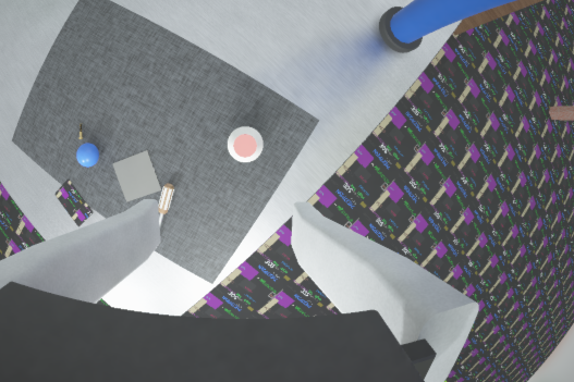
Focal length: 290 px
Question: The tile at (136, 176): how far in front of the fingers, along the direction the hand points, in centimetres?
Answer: 35 centimetres in the pointing direction.

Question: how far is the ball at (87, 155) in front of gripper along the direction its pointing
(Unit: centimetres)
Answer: Looks like 31 centimetres.

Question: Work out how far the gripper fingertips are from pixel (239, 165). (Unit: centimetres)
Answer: About 35 centimetres.

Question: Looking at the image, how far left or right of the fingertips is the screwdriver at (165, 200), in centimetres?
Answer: Estimate: 13 centimetres to the left.

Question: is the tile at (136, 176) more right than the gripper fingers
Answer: no

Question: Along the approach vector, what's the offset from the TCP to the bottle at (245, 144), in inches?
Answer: About 9 inches.

